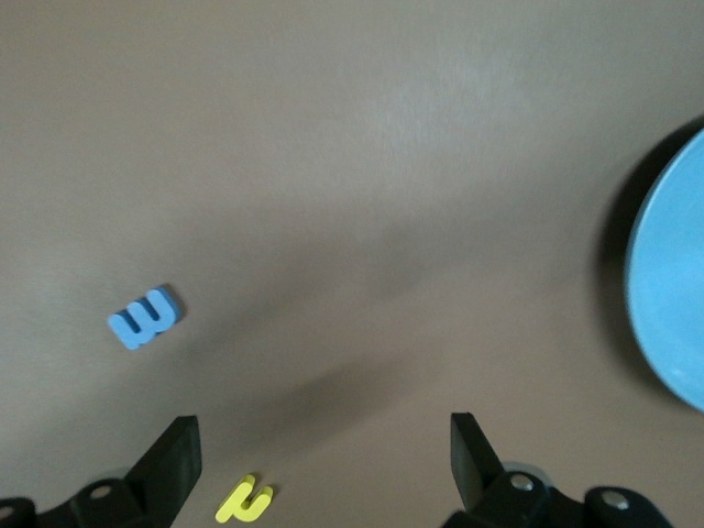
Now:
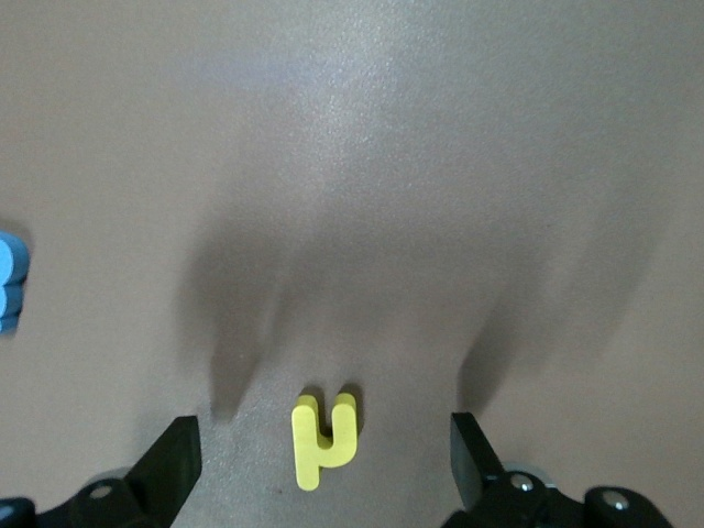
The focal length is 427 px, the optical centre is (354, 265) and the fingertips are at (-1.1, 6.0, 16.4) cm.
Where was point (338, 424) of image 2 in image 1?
[256, 502]
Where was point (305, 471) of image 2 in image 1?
[225, 512]
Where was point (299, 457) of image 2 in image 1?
[228, 505]
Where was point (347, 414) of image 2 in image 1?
[263, 499]
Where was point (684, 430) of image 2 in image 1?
out of view
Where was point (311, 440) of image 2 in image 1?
[238, 501]
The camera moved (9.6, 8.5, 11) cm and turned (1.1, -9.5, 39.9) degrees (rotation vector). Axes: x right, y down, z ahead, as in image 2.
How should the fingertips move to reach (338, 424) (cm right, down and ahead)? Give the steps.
In image 1: (256, 502)
Lens distortion: small
With the camera's turn undone = (256, 502) rotated by (-1.1, 9.5, -39.9) degrees = (502, 498)
Shift in x = 502 - 338 = 164 px
Pixels from centre = 502 - 354 = 148 px
Depth = (focal length × move right - pixels from centre × move ahead) / shift = (427 × 9.6 - 148 × 11) / 164 = (4099.2 - 1628) / 164 = 2471.2 / 164 = 15.1 cm
Right of the camera = (x - centre x) × depth / focal length = (338 - 354) × 15.1 / 427 = -0.6 cm
Down from the camera = (y - centre y) × depth / focal length = (424 - 265) × 15.1 / 427 = 5.6 cm
From the fingertips = (right, down, depth) - fingertips = (-0.6, 5.6, 15.1) - (-1.1, 6.0, 16.4) = (0.5, -0.4, -1.3) cm
Between the fingers? yes
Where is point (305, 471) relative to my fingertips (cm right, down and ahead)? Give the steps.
In image 1: (225, 512)
Lens distortion: small
With the camera's turn undone = (225, 512) rotated by (-1.1, 9.5, -39.9) degrees = (483, 524)
Shift in x = 483 - 305 = 178 px
Pixels from centre = 483 - 354 = 129 px
Depth = (focal length × move right - pixels from centre × move ahead) / shift = (427 × 9.6 - 129 × 11) / 178 = (4099.2 - 1419) / 178 = 2680.2 / 178 = 15.1 cm
Right of the camera = (x - centre x) × depth / focal length = (305 - 354) × 15.1 / 427 = -1.7 cm
Down from the camera = (y - centre y) × depth / focal length = (471 - 265) × 15.1 / 427 = 7.3 cm
From the fingertips = (right, down, depth) - fingertips = (-1.7, 7.3, 15.1) - (-1.1, 6.0, 16.4) = (-0.6, 1.3, -1.3) cm
Between the fingers? maybe
